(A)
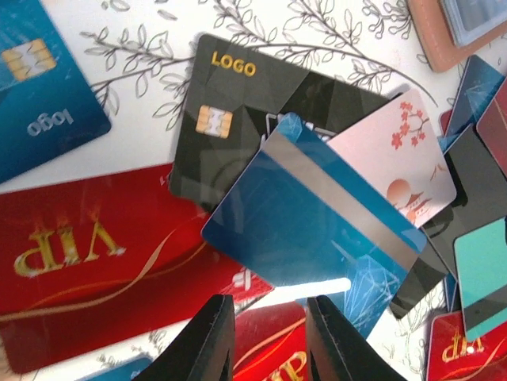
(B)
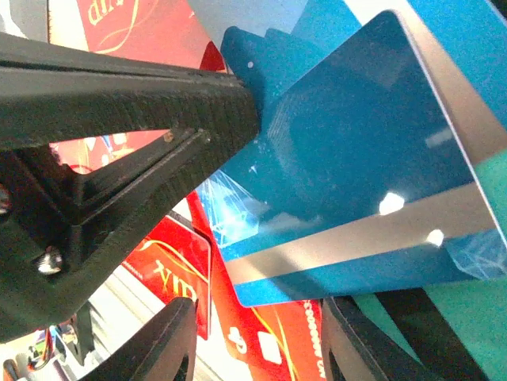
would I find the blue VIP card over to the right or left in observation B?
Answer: right
